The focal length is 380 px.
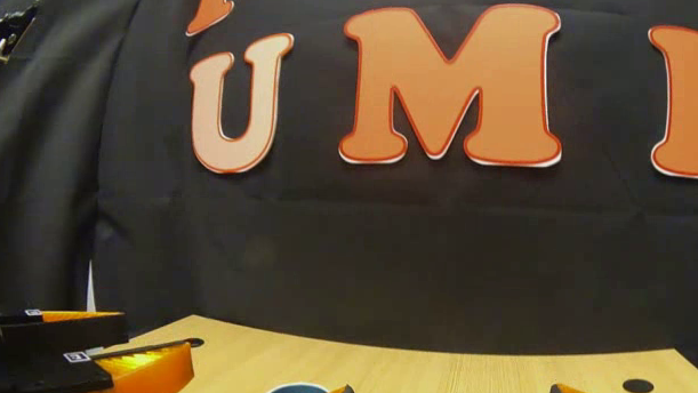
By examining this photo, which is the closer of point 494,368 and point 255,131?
point 494,368

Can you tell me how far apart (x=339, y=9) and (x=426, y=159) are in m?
0.383

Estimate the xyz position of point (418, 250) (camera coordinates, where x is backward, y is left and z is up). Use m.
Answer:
(-0.593, -0.115, -0.102)

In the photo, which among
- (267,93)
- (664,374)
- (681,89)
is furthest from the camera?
(267,93)

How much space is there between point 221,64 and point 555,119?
0.698 meters

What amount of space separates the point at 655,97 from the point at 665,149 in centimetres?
9.8

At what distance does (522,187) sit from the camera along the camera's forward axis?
0.512m

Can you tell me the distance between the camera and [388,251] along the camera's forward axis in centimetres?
61.5

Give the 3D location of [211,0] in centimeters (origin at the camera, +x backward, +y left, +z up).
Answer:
(-78.1, 40.3, 58.0)

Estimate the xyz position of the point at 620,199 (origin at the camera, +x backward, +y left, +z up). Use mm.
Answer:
(-445, -410, 6)

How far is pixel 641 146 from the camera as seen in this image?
1.388 ft

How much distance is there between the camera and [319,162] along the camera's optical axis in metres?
0.655

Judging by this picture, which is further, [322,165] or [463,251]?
[322,165]

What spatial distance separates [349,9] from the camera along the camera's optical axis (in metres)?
0.619

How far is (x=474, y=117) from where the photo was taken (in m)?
0.529

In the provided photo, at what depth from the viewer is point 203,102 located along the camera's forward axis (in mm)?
775

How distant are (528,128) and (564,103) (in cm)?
7.7

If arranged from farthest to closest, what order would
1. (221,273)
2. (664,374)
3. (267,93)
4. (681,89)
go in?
1. (221,273)
2. (267,93)
3. (681,89)
4. (664,374)

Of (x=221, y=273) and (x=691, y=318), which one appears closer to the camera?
(x=691, y=318)

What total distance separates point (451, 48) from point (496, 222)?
333mm

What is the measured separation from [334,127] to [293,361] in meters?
0.472

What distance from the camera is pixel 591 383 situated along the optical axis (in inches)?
15.07

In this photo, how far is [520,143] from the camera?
0.503 meters
